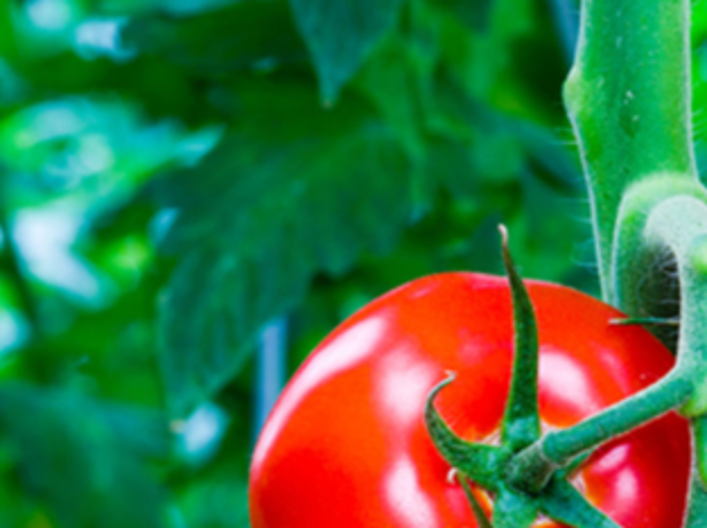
**Question:** I'd like the distance from the camera to the green leaf seen at (272,231). Give it in inches. Digits only.
**Answer:** 21.8

